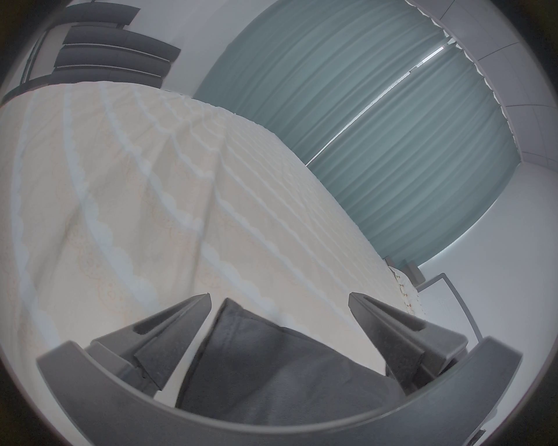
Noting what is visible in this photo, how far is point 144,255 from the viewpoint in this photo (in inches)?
3.65

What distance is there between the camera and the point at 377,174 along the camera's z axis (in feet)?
3.888

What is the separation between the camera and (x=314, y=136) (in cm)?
123.7

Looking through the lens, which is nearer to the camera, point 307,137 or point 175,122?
point 175,122

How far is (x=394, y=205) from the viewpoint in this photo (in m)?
1.228

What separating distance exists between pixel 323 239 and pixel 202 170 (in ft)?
1.006

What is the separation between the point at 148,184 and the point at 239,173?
17.1 centimetres

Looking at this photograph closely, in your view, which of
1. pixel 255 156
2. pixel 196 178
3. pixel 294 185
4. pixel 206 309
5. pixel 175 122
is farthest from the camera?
pixel 294 185

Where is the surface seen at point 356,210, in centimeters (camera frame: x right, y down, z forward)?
(75.5, -12.1, 136.7)

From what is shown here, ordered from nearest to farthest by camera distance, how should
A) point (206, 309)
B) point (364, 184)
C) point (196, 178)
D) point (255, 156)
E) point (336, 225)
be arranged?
point (206, 309), point (196, 178), point (255, 156), point (336, 225), point (364, 184)

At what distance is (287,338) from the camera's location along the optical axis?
4.98 inches

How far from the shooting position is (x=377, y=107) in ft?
3.139

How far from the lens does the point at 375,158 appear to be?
1.138 metres

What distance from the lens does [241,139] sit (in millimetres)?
411

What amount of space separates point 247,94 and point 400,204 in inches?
74.19

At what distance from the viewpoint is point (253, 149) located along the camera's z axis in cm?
42.9

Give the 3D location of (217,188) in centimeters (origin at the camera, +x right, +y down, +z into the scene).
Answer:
(-8.7, -5.1, 20.4)

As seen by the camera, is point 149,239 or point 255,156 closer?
point 149,239

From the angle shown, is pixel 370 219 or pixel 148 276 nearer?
pixel 148 276

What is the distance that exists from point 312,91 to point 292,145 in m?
0.560

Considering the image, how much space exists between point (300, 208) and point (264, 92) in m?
1.497

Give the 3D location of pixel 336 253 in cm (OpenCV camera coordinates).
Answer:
(15.2, 8.0, 38.0)

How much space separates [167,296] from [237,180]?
213 mm
